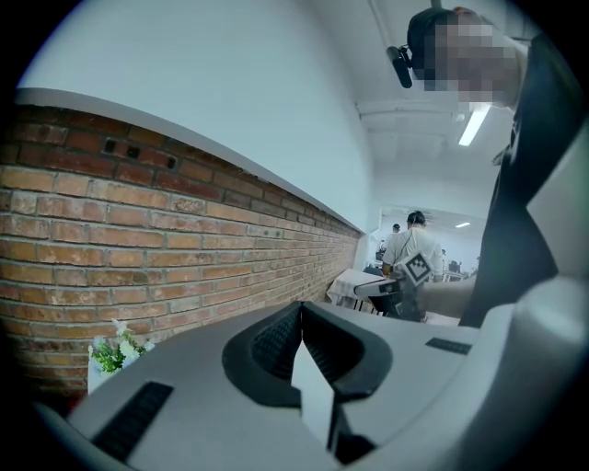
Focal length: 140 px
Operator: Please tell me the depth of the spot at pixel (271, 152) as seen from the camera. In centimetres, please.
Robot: Its depth is about 44.2 cm.
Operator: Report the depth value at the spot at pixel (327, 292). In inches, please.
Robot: Approximately 62.0 in.
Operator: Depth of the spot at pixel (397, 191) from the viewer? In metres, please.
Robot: It's about 2.493 m away.
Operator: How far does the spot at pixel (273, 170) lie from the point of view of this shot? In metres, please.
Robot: About 0.470 m from the camera.
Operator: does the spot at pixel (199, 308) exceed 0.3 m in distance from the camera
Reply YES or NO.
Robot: YES
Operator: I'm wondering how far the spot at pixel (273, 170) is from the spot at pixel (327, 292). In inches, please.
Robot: About 59.4 in, straight-line.
